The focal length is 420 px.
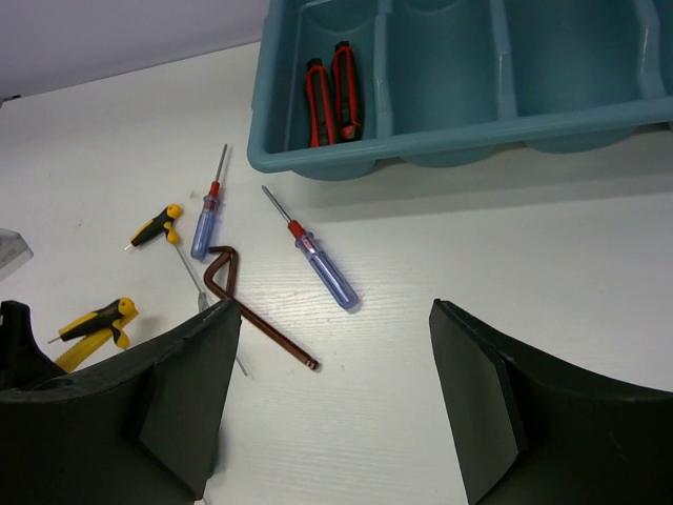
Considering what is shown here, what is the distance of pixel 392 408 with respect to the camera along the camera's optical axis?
0.377 m

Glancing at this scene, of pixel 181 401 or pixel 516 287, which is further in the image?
pixel 516 287

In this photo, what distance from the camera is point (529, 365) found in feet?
0.273

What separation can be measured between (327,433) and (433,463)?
0.323ft

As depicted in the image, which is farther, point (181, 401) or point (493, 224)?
point (493, 224)

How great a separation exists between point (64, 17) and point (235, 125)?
340 mm

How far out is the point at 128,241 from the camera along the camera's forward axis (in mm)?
554

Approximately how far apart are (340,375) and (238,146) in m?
0.332

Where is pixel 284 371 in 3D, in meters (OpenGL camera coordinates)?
(-0.049, -0.123, -0.422)

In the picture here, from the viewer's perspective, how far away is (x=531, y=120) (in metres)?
0.339

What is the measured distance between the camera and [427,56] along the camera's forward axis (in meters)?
0.497

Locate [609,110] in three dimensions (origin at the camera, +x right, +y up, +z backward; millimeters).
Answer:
(218, 110, -323)

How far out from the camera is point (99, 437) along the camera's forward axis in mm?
64

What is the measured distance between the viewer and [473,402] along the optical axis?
0.330ft

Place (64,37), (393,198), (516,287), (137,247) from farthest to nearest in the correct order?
(64,37) → (137,247) → (393,198) → (516,287)

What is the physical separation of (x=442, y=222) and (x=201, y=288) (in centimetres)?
28.6

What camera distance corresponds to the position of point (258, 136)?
1.405 feet
